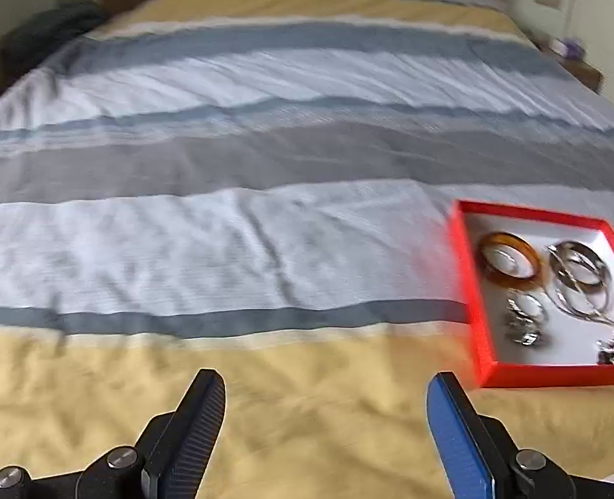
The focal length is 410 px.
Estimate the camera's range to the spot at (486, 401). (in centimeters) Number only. 27.7
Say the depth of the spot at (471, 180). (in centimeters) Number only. 50.0
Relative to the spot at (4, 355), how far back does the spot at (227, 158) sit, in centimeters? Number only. 24.1
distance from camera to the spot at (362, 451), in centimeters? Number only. 25.6
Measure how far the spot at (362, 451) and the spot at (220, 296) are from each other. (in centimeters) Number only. 18.4
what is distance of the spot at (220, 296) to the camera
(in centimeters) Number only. 36.2
